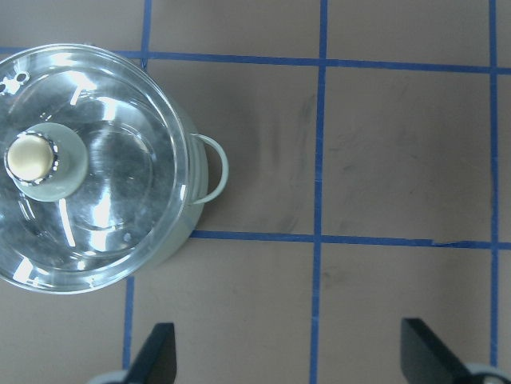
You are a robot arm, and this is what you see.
* **the pot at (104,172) approach depth from fingertips (cm):** 25.5
* **the pot sideways correction (cm):** 18.2 to the left
